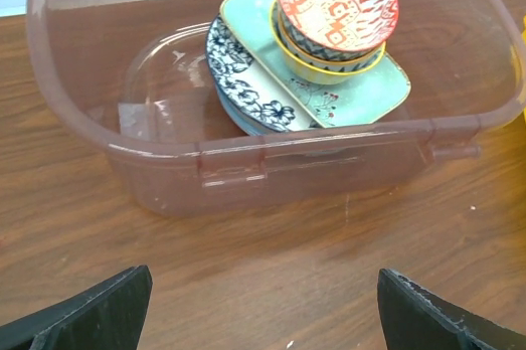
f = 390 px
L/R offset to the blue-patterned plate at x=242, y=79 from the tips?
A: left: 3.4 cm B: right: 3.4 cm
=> A
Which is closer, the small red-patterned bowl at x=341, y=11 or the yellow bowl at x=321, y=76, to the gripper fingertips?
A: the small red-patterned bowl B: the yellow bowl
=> B
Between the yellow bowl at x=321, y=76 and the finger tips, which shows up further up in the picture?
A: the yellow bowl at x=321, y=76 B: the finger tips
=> A
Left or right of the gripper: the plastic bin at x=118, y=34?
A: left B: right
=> A
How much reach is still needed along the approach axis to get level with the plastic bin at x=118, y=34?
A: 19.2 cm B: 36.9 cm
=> B
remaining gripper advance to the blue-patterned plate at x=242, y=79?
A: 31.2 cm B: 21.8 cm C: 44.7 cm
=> A
